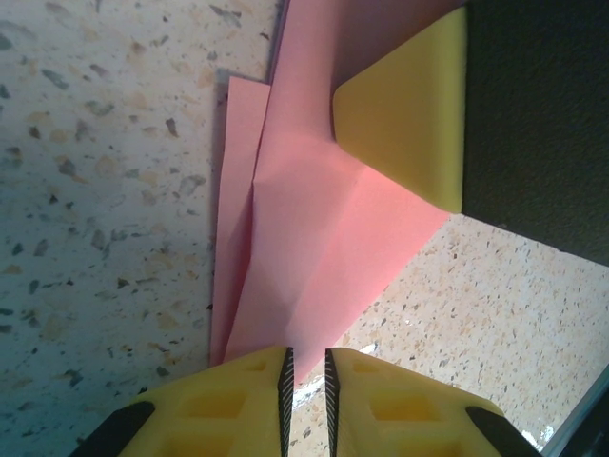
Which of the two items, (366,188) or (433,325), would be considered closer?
(366,188)

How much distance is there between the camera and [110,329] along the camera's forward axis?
0.07m

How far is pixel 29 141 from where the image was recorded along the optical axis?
0.06m

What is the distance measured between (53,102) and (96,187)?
16mm

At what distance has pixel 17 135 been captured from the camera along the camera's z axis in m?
0.06

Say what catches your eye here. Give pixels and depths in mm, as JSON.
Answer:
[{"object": "bench", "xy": [96, 190], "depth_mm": 69}]

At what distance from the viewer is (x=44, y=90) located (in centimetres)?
6.2

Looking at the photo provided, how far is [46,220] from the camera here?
6.5 centimetres

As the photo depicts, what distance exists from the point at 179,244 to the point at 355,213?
0.163 feet

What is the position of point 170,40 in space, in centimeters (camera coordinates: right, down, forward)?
(-2.6, -3.6, 7.1)

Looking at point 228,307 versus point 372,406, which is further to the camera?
point 228,307

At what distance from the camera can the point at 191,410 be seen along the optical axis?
2.65 inches

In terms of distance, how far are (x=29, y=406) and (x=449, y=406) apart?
0.08m

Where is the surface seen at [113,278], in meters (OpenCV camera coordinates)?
(-0.038, 0.010, 0.073)

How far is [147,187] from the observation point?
74mm

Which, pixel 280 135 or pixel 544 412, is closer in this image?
pixel 280 135

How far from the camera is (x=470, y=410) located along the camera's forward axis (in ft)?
0.20

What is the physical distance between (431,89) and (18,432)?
98mm
